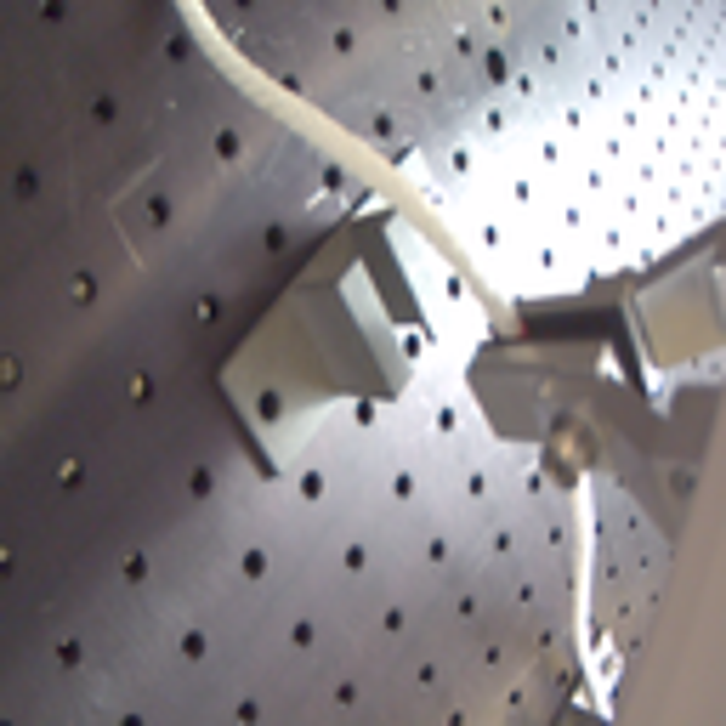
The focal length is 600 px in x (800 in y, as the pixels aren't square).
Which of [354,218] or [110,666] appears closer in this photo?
[110,666]

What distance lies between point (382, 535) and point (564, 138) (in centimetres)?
15.2

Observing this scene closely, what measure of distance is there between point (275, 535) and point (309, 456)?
0.80 inches

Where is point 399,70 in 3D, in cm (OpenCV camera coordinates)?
(1.1, -7.5, 19.1)

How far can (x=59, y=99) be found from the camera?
0.424 feet

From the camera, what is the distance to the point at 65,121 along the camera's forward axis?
0.130 m

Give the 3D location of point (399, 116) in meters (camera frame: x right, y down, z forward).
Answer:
(0.010, -0.063, 0.191)

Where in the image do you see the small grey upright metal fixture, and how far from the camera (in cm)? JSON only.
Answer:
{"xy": [348, 326], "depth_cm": 15.3}

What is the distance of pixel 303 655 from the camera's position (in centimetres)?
17.5

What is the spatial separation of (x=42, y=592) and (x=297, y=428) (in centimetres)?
7.8

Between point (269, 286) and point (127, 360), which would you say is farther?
point (269, 286)

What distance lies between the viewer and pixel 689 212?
0.323 meters

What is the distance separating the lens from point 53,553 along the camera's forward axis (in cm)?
13.2

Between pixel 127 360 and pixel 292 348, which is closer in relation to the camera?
pixel 127 360

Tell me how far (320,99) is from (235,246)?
0.045 meters

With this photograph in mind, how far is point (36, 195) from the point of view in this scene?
12.8cm

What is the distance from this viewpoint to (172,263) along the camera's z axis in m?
0.149

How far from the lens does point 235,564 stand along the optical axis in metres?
0.161
